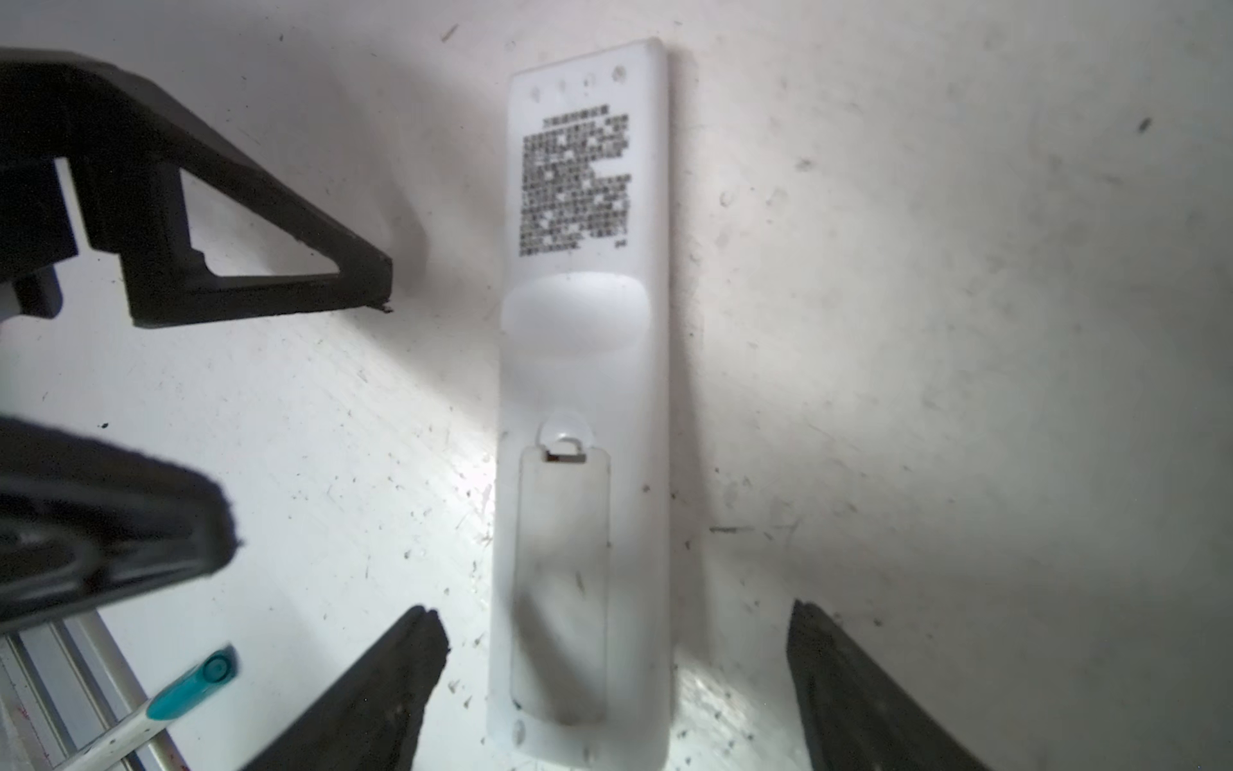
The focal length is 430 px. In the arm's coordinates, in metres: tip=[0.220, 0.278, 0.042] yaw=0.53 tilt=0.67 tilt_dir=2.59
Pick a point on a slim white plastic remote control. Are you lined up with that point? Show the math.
Slim white plastic remote control: pixel (580, 686)
Where the gripper would land if lowered vertically: (631, 599)
Gap right in the image ≈ -0.013 m
Gap up in the image ≈ -0.020 m
Image right, in the arm's axes = (cos(yaw), sin(yaw)) = (cos(0.53), sin(0.53)) = (0.863, 0.506)
Image up, in the arm's axes = (-sin(yaw), cos(yaw)) = (-0.506, 0.863)
Move = gap right · image right + gap up · image up = -0.013 · (0.863, 0.506) + (-0.020) · (-0.506, 0.863) = (-0.001, -0.024) m
Target = tip + move = (0.220, 0.278) + (-0.001, -0.024) = (0.219, 0.254) m
Distance to move = √((-0.001)² + (-0.024)²) = 0.024 m
Lined up (within 0.02 m)? 0.024 ≥ 0.02, so no
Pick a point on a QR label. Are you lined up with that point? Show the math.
QR label: pixel (575, 204)
Where the gripper would land if lowered vertically: (631, 599)
Gap right in the image ≈ -0.015 m
Gap up in the image ≈ 0.099 m
Image right, in the arm's axes = (cos(yaw), sin(yaw)) = (cos(0.53), sin(0.53)) = (0.863, 0.506)
Image up, in the arm's axes = (-sin(yaw), cos(yaw)) = (-0.506, 0.863)
Move = gap right · image right + gap up · image up = -0.015 · (0.863, 0.506) + 0.099 · (-0.506, 0.863) = (-0.063, 0.078) m
Target = tip + move = (0.220, 0.278) + (-0.063, 0.078) = (0.157, 0.356) m
Distance to move = √((-0.063)² + 0.078²) = 0.100 m
Lined up (within 0.02 m)? 0.100 ≥ 0.02, so no
